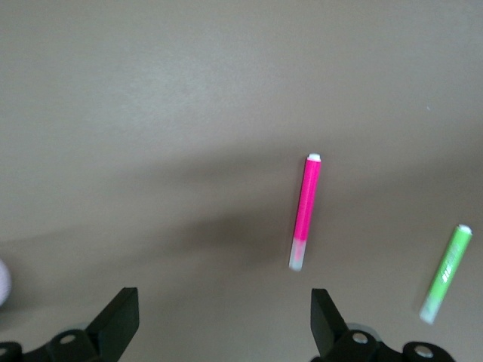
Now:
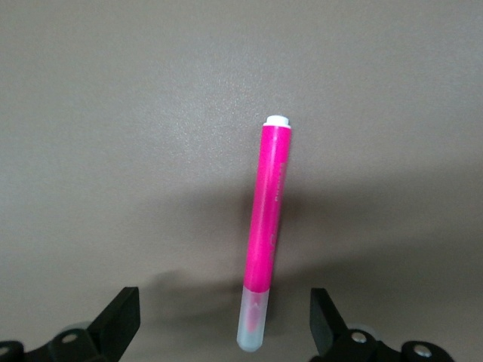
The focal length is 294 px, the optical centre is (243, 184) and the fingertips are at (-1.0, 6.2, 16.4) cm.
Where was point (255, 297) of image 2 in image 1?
[301, 242]
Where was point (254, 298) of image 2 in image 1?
[300, 243]
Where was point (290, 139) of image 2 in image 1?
[320, 168]
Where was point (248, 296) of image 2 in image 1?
[297, 242]
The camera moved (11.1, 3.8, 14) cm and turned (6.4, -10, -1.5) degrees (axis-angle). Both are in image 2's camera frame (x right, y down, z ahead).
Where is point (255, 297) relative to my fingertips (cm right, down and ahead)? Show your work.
Match in image 1: (301, 242)
Lens distortion: small
With the camera's turn undone = (301, 242) rotated by (-6.4, 10, 1.5) degrees = (357, 284)
Disparity in x = 357 - 255 = 102 px
Pixels from centre = 357 - 243 = 114 px
Depth = (focal length × move right - pixels from centre × move ahead) / disparity = (294 × 11.1 - 114 × 14) / 102 = (3263.4 - 1596) / 102 = 1667.4 / 102 = 16.3 cm
Right of the camera = (x - centre x) × depth / focal length = (255 - 243) × 16.3 / 294 = 0.7 cm
Down from the camera = (y - centre y) × depth / focal length = (297 - 184) × 16.3 / 294 = 6.3 cm
From the fingertips = (right, down, depth) - fingertips = (0.7, 6.3, 16.3) - (-1.0, 6.2, 16.4) = (1.7, 0.1, -0.1) cm
Would closing now pinch that exact spot? yes
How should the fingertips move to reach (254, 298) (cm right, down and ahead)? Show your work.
Match in image 1: (300, 243)
Lens distortion: small
With the camera's turn undone = (300, 243) rotated by (-6.4, 10, 1.5) degrees = (356, 285)
Disparity in x = 356 - 254 = 102 px
Pixels from centre = 356 - 243 = 113 px
Depth = (focal length × move right - pixels from centre × move ahead) / disparity = (294 × 11.1 - 113 × 14) / 102 = (3263.4 - 1582) / 102 = 1681.4 / 102 = 16.5 cm
Right of the camera = (x - centre x) × depth / focal length = (254 - 243) × 16.5 / 294 = 0.6 cm
Down from the camera = (y - centre y) × depth / focal length = (298 - 184) × 16.5 / 294 = 6.4 cm
From the fingertips = (right, down, depth) - fingertips = (0.6, 6.4, 16.5) - (-1.0, 6.2, 16.4) = (1.6, 0.2, 0.1) cm
Would closing now pinch that exact spot? yes
